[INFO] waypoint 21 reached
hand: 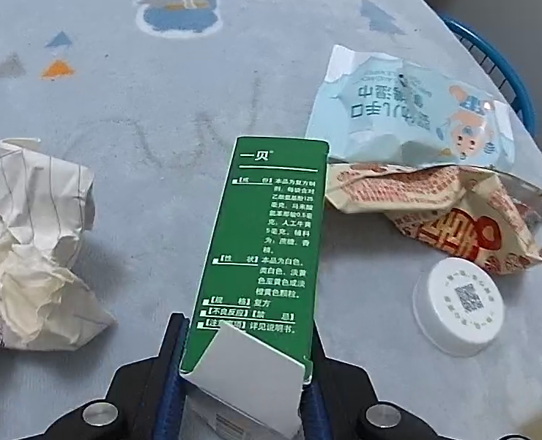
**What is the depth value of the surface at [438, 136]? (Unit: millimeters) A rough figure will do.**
193 mm.

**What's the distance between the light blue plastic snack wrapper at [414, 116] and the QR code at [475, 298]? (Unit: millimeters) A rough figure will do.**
83 mm.

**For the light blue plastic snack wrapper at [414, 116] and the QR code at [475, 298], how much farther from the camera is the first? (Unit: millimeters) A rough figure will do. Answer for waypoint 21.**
30 mm.

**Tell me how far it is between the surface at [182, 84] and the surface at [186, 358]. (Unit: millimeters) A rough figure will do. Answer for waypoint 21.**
151 mm.

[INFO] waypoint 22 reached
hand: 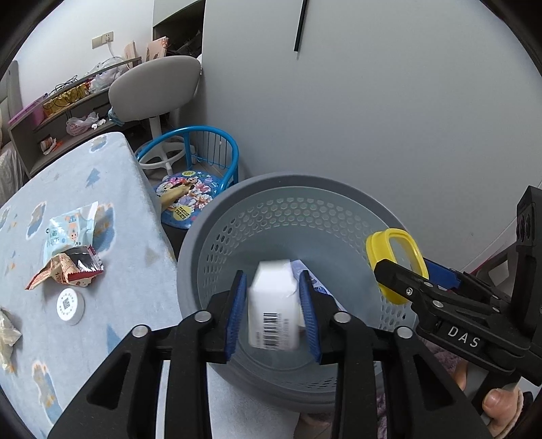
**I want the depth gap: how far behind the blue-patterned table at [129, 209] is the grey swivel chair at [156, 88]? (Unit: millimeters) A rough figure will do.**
285 mm.

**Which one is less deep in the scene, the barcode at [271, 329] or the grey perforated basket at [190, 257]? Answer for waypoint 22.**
The barcode.

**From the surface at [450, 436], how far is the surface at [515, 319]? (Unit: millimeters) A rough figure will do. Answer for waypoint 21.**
65 mm.

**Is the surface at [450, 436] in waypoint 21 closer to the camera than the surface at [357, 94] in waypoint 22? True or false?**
True.

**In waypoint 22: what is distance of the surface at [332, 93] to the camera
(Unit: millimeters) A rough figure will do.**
321 mm.

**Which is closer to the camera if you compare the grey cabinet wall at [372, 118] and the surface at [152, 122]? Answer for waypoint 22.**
The grey cabinet wall at [372, 118].

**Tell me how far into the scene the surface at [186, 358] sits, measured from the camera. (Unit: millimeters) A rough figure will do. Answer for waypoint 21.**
95 mm.

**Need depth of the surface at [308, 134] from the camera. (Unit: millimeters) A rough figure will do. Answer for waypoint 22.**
419 mm.

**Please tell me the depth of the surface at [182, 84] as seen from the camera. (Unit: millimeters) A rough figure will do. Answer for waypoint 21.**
209 mm.

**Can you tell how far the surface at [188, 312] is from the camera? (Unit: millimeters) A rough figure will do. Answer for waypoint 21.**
143 mm.

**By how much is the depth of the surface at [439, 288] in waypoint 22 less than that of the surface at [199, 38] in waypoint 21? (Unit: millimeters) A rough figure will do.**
137 mm.

